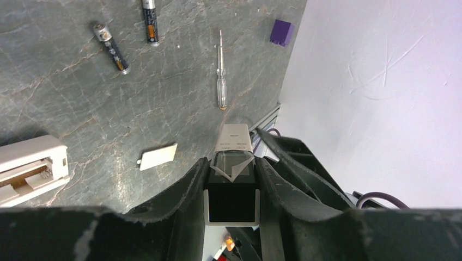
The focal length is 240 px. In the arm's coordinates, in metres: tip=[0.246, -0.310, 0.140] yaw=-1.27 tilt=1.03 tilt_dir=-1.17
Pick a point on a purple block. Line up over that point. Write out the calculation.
Purple block: pixel (283, 28)
Where the gripper would land: (224, 157)
Gap right in the image ≈ 0.366 m
Gap up in the image ≈ -0.066 m (as if seen from straight overhead; perspective puts the point's pixel above the landing spot)
Image right, in the arm's axes = (cos(yaw), sin(yaw)) = (cos(-1.27), sin(-1.27)) = (0.296, -0.955)
Image up, in the arm's axes = (-sin(yaw), cos(yaw)) = (0.955, 0.296)
Move = gap right × image right + gap up × image up = 0.366 × (0.296, -0.955) + (-0.066) × (0.955, 0.296) = (0.045, -0.369) m
New position = tip + move = (0.246, -0.310) + (0.045, -0.369) = (0.291, -0.679) m
Length of the move = √(0.045² + (-0.369)²) = 0.372 m
Lined up already (within 0.02 m)? 0.372 ≥ 0.02, so no
